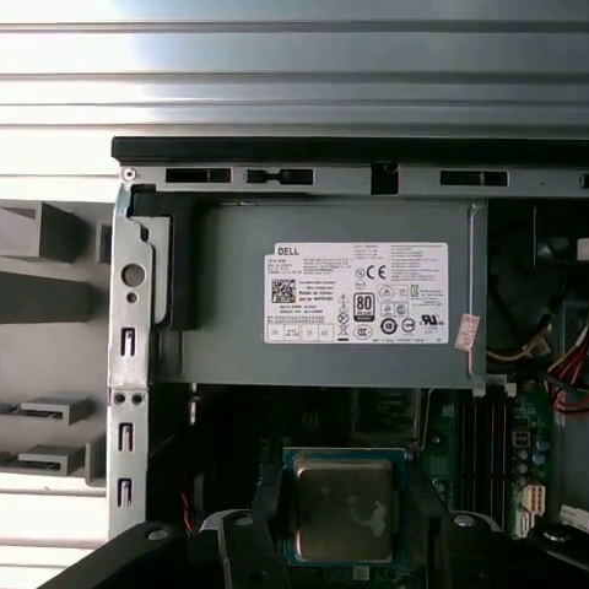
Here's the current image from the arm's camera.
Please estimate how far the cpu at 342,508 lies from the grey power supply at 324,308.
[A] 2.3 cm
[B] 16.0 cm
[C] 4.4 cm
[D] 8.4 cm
D
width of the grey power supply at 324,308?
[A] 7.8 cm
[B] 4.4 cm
A
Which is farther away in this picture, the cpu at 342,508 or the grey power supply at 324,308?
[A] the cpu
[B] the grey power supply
B
